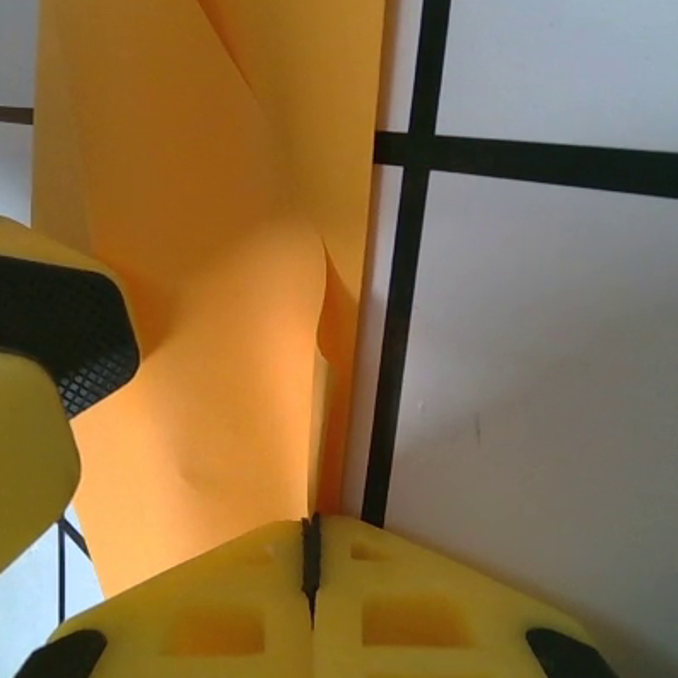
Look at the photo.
- the paper at 214,149 L/R: left
- Tool tip up/down in camera frame to the paper at 214,149: up
